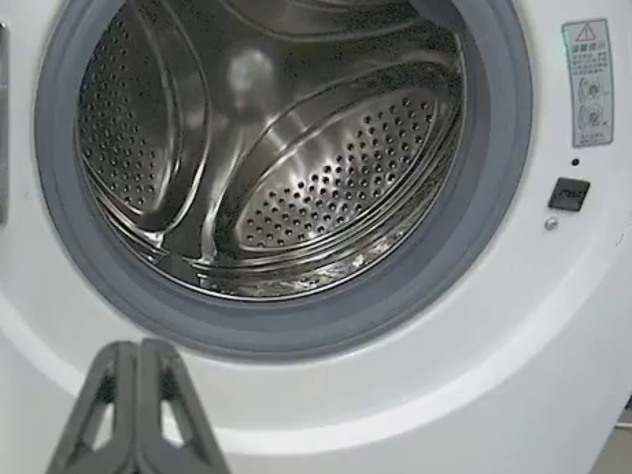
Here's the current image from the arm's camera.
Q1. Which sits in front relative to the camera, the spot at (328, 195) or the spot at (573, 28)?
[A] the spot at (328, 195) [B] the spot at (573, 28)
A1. B

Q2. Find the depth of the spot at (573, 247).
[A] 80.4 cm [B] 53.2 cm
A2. B

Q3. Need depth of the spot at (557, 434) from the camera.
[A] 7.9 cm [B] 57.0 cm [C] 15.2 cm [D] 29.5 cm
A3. B

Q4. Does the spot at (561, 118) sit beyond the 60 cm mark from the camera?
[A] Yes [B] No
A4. B

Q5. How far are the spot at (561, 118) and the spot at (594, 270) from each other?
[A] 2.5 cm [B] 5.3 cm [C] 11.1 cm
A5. C

